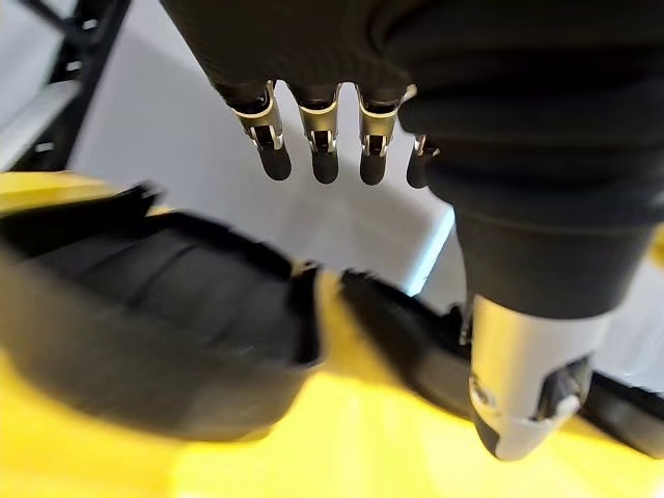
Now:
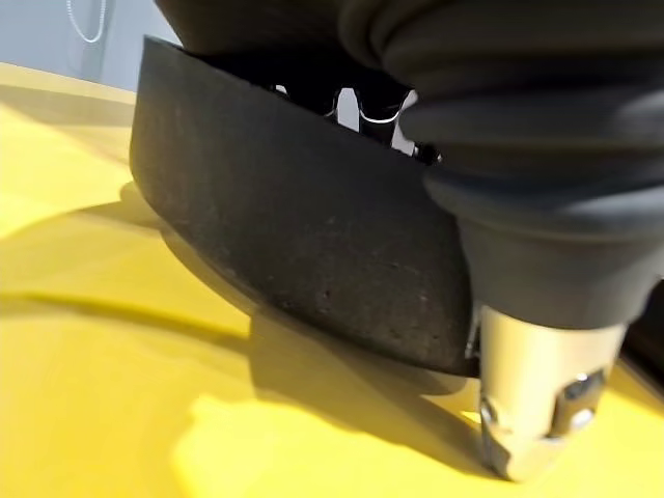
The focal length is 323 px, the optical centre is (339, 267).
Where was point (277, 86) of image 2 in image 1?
on the gripper
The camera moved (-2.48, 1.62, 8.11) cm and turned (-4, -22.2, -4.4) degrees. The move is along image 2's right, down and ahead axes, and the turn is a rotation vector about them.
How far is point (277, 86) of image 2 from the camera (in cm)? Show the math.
Same point in image 1: it moves with the camera, so can't triangulate
Estimated depth ≈ 10.6 cm
